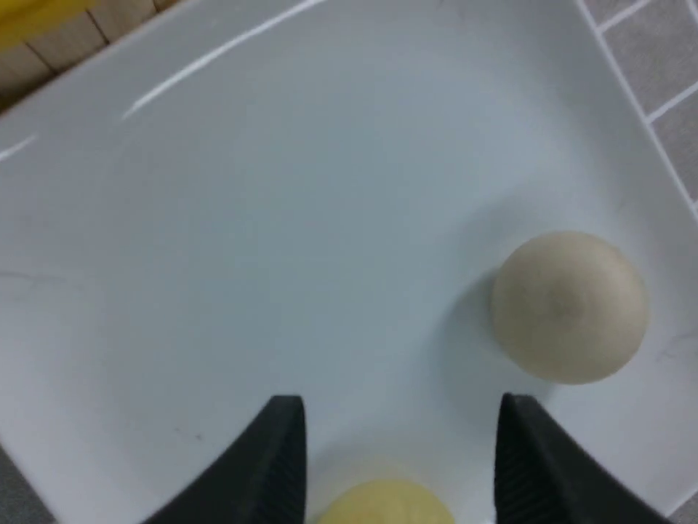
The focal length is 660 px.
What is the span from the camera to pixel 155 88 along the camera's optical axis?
0.705 ft

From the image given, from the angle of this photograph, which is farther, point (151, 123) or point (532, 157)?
point (532, 157)

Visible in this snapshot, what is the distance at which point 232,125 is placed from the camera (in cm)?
22.4

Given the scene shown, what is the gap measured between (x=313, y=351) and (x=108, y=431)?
0.236ft

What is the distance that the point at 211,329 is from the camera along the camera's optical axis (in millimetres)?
226

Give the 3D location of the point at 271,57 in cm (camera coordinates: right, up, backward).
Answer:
(-2.6, 6.9, -22.6)

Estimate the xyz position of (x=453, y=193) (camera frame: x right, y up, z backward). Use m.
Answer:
(0.039, 0.025, -0.241)

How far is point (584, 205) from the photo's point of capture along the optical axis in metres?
0.25

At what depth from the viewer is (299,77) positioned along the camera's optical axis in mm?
229

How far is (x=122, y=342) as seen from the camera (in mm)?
221

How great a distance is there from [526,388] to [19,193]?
186mm

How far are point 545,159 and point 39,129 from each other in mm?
174

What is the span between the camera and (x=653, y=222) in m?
0.24

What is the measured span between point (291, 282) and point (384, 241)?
0.04 m

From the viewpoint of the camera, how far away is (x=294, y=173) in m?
0.23

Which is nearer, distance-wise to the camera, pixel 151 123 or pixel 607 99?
pixel 151 123

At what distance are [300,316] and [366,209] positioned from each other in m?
0.04

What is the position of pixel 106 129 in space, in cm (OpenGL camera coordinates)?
(-7.7, 4.2, -21.3)

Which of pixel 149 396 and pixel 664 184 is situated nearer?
pixel 149 396

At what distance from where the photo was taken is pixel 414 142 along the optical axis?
238 mm

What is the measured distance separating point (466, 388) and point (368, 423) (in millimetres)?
39
